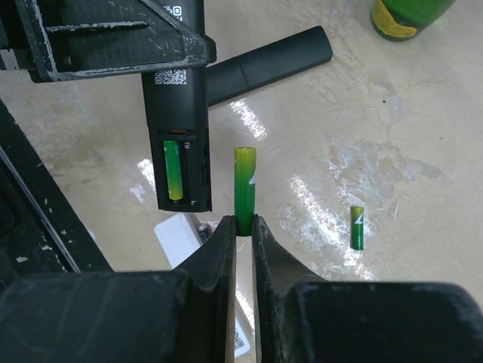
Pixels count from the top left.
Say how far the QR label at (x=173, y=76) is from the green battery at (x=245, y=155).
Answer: 0.075m
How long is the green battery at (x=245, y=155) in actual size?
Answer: 0.042m
